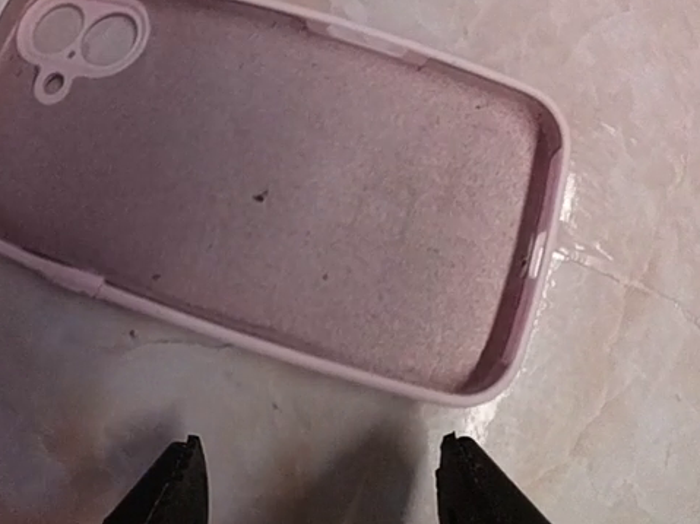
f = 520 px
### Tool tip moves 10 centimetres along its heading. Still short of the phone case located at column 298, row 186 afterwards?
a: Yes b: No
b

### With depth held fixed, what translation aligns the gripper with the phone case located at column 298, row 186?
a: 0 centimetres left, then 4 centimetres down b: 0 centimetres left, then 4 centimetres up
b

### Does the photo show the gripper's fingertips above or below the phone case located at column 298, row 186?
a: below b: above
a

